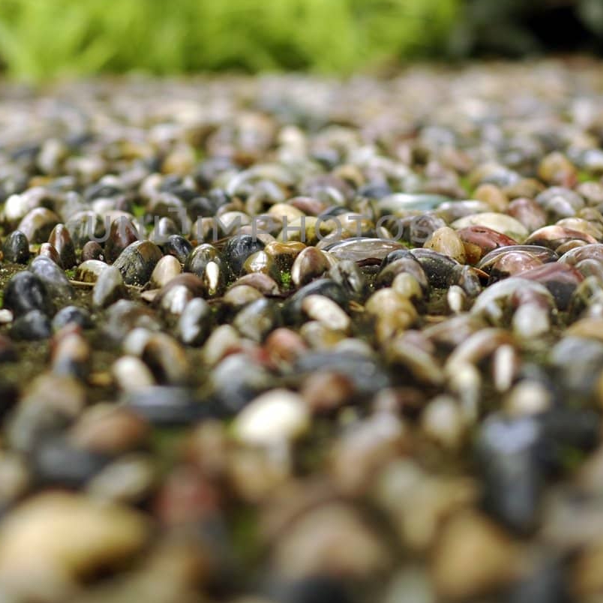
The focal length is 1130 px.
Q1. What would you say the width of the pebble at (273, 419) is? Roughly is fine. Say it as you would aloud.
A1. two centimetres

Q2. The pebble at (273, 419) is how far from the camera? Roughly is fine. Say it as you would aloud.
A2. forty centimetres

